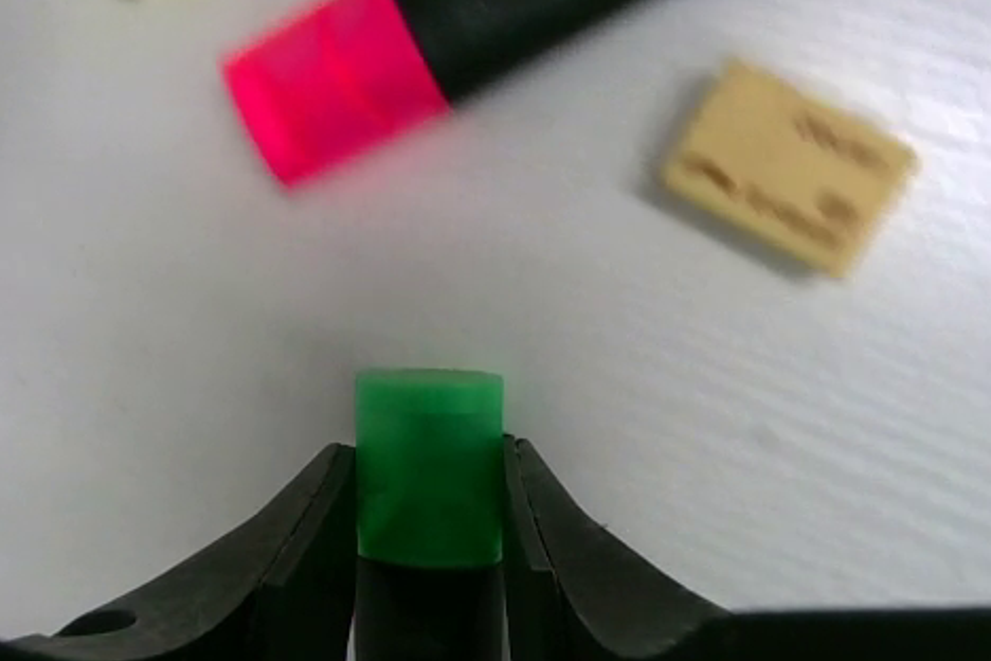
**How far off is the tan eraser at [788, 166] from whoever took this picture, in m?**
roughly 0.126 metres

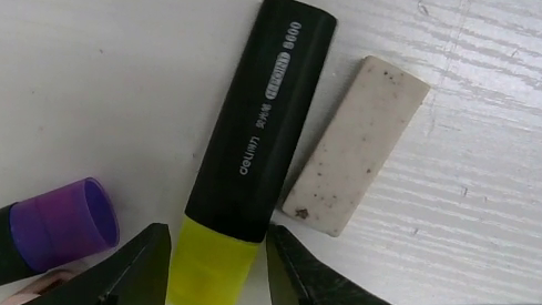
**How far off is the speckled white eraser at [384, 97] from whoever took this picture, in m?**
roughly 0.127 metres

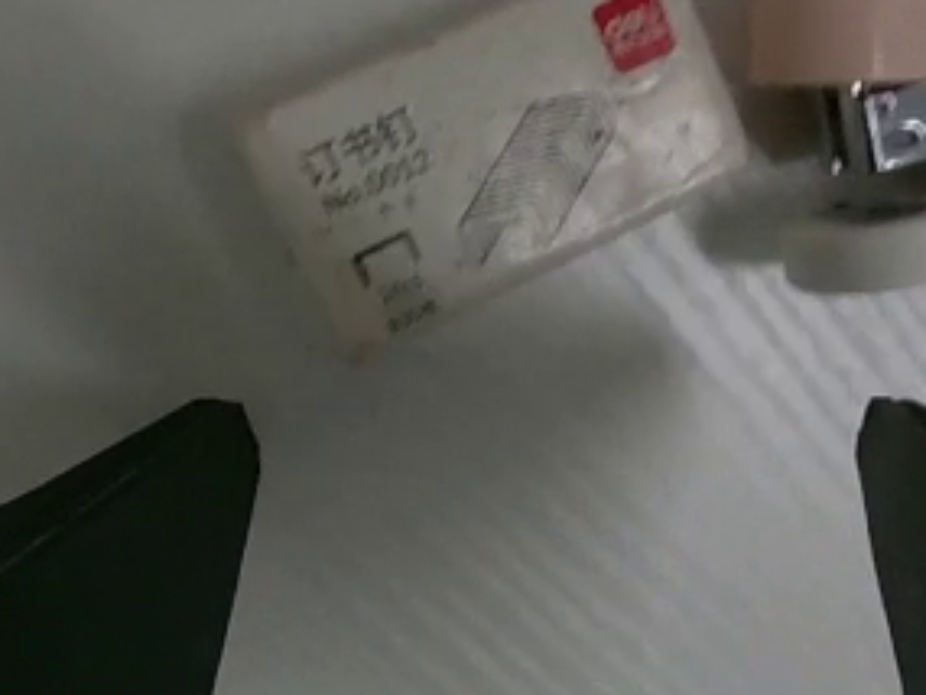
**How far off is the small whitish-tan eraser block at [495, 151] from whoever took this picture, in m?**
roughly 0.142 metres

